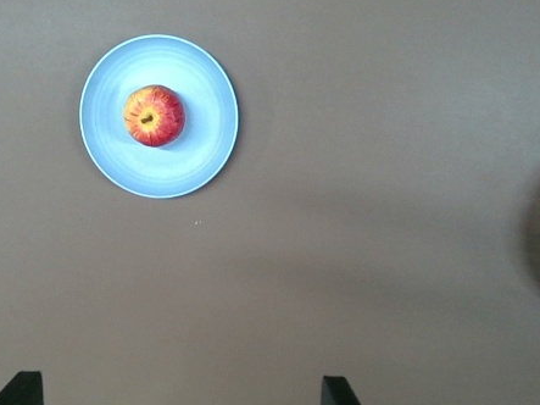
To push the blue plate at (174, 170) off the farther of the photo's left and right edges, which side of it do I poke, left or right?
Left.

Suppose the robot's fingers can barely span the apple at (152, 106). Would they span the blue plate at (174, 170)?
No.

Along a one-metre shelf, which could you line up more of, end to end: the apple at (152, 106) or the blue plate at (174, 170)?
The apple.

